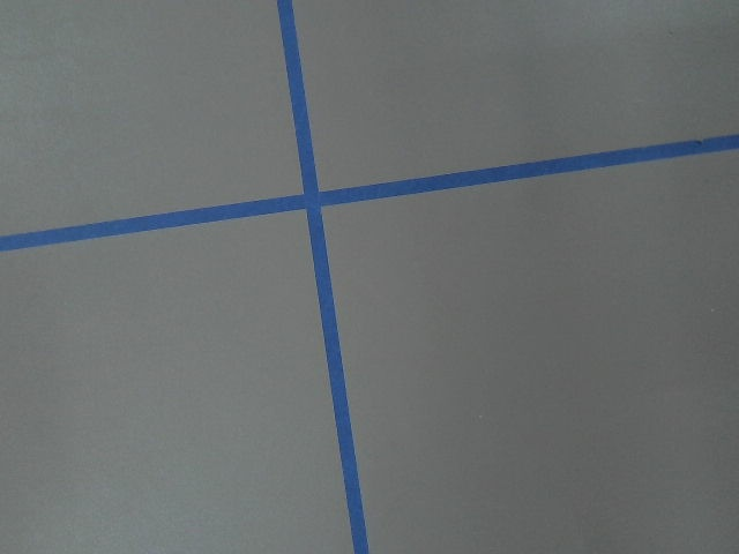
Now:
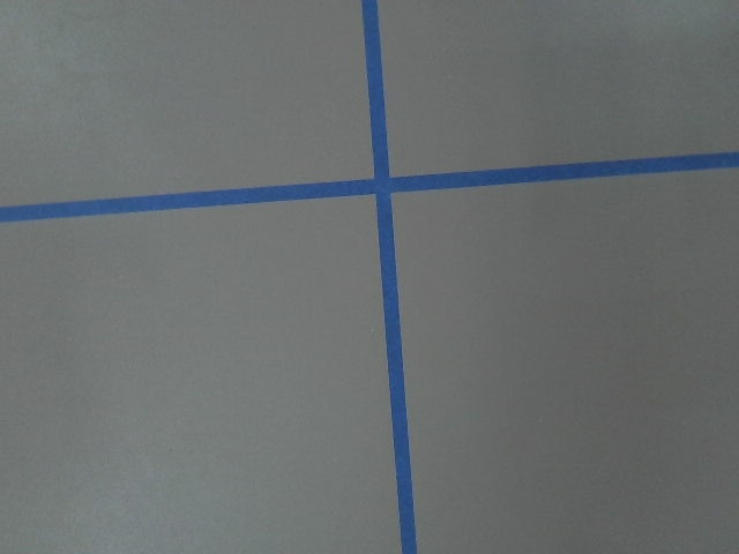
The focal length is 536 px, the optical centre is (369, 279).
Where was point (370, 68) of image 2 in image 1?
[292, 89]
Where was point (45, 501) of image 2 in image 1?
[5, 527]
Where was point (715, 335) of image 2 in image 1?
[642, 323]
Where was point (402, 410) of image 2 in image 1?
[345, 415]
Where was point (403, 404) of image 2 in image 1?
[346, 410]
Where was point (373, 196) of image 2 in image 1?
[304, 211]
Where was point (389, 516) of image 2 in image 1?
[340, 520]
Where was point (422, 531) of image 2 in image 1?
[372, 532]
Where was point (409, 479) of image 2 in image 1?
[357, 482]
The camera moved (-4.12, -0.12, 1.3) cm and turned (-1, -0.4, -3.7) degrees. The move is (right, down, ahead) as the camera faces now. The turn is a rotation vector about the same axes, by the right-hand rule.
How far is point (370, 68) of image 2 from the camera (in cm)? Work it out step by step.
Same point in image 1: (292, 89)
Lens distortion: small
With the camera's turn undone = (292, 89) rotated by (1, 0.4, 3.7) degrees = (308, 74)
Shift in x = 308 − 370 = -62 px
Pixels from centre = 308 − 369 = -61 px
Depth = (focal length × move right − pixels from centre × move ahead) / shift = (536 × (-4.12) − (-61) × 1.3) / (-62) = (-2208.32 − (-79.3)) / (-62) = -2129.02 / (-62) = 34.3 cm
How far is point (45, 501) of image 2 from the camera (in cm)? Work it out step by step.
Same point in image 1: (5, 527)
Lens distortion: small
With the camera's turn undone = (5, 527) rotated by (1, 0.4, 3.7) degrees = (-2, 491)
Shift in x = -2 − 45 = -47 px
Pixels from centre = -2 − 369 = -371 px
Depth = (focal length × move right − pixels from centre × move ahead) / shift = (536 × (-4.12) − (-371) × 1.3) / (-47) = (-2208.32 − (-482.3)) / (-47) = -1726.02 / (-47) = 36.7 cm
